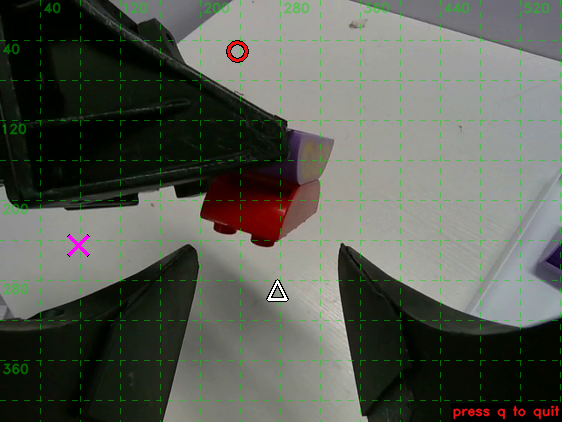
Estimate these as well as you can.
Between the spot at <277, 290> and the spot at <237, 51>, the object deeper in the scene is the spot at <237, 51>.
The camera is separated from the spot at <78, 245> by 445 millimeters.
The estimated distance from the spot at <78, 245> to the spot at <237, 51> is 400 millimeters.
